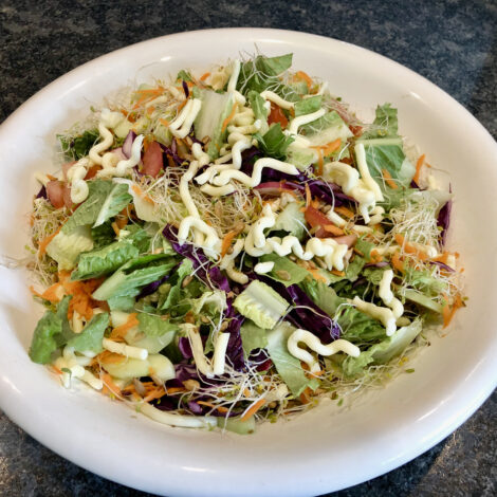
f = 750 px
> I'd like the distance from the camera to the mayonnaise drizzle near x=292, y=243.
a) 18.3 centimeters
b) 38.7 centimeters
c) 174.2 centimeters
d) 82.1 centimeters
b
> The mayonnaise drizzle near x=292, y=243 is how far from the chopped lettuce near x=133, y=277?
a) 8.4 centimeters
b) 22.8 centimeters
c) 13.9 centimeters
a
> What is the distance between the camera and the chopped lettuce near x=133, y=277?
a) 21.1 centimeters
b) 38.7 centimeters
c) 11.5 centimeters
b
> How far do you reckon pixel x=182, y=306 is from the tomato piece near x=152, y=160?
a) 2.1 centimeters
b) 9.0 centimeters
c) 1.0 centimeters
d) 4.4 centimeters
b
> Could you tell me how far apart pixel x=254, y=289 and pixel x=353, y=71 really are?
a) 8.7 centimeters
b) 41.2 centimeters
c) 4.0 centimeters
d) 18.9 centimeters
d
